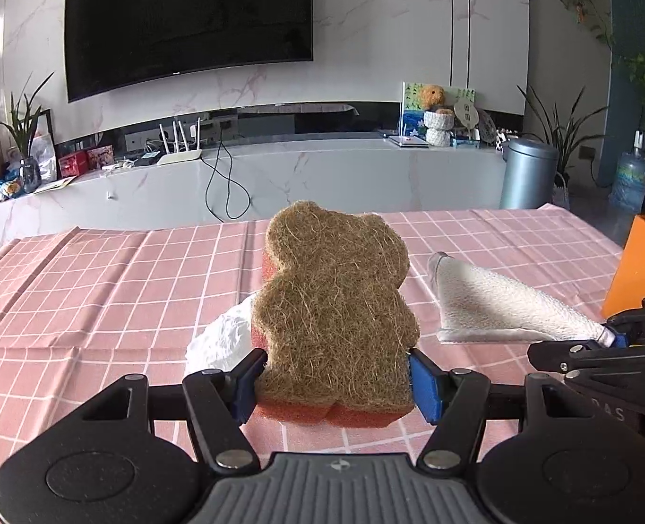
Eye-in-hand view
i need the depth for pixel (x=239, y=99)
A: 3.3 feet
B: 6.8 feet
C: 4.7 feet
C: 4.7 feet
Who's closer to the camera, pixel (x=331, y=56) or pixel (x=614, y=385)?
A: pixel (x=614, y=385)
B: pixel (x=331, y=56)
A: pixel (x=614, y=385)
Estimate the true distance between pixel (x=239, y=99) and pixel (x=322, y=295).
A: 3.6 feet
B: 5.1 feet
B: 5.1 feet
What's the length of the vector from pixel (x=614, y=385) to pixel (x=43, y=173)?
A: 24.7 feet
B: 6.9 feet
C: 13.0 feet
B: 6.9 feet
Which of pixel (x=498, y=148) and pixel (x=322, y=295) is the camera farther from?
A: pixel (x=498, y=148)
B: pixel (x=322, y=295)
A: pixel (x=498, y=148)
Work out how much farther pixel (x=43, y=173) lies from the camera than pixel (x=278, y=253) does.
A: 11.0 feet
B: 6.7 feet
C: 4.0 feet
D: 2.4 feet
C: 4.0 feet
What's the as-the-crow-flies distance from pixel (x=331, y=56) to pixel (x=498, y=148)?
A: 2.9 feet
B: 6.9 feet
C: 4.5 feet
A: 2.9 feet
